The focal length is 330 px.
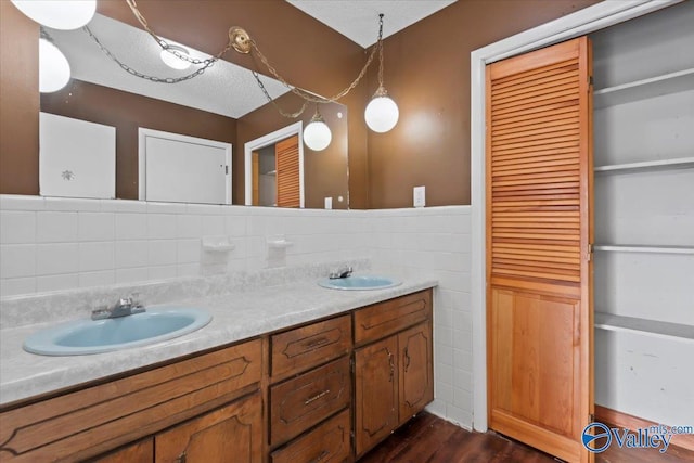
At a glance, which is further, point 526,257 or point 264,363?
point 526,257

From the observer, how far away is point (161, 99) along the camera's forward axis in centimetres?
148

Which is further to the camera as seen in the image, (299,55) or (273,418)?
(299,55)

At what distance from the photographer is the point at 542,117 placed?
169 cm

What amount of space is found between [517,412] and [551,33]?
197 centimetres

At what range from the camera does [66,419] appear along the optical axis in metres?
0.78

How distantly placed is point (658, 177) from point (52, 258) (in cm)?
282

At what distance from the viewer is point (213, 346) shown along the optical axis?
1.01m

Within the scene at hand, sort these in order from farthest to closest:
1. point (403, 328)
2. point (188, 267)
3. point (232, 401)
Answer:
point (403, 328), point (188, 267), point (232, 401)

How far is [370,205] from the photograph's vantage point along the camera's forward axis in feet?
8.14

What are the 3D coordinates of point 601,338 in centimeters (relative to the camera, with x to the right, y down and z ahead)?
(151, 64, 195)

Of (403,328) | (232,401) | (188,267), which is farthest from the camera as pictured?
(403,328)

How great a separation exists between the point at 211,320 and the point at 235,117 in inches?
42.8

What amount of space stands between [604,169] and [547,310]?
0.79 m

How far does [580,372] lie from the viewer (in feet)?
5.24

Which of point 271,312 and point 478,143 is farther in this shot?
point 478,143

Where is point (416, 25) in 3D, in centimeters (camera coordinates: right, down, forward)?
(46, -136, 217)

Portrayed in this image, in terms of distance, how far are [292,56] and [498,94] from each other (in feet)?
4.04

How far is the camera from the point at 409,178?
87.4 inches

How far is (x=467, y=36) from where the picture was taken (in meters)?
1.93

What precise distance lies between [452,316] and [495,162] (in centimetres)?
93

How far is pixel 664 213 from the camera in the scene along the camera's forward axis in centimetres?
176

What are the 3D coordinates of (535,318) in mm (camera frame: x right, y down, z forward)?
(995, 459, 1737)
